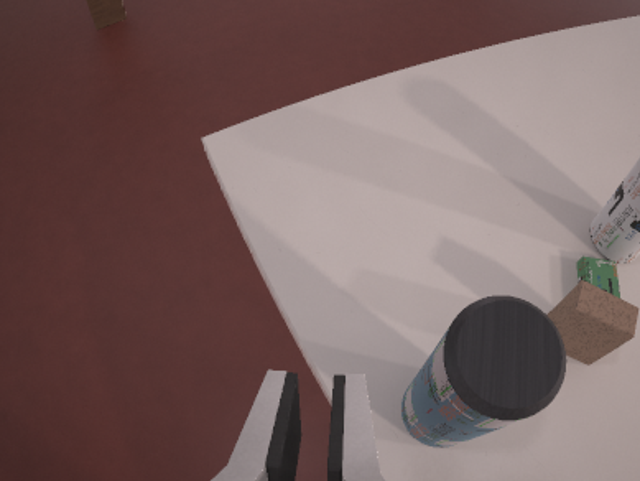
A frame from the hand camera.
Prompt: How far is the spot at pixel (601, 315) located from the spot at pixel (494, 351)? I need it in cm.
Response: 13.2 cm

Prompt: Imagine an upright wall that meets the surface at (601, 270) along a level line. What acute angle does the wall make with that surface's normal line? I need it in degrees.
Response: 0 deg

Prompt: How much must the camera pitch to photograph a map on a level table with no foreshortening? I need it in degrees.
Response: 32 deg

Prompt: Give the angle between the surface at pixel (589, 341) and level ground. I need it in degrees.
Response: 90 deg

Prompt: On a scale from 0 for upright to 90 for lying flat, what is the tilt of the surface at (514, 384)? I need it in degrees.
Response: 90 deg

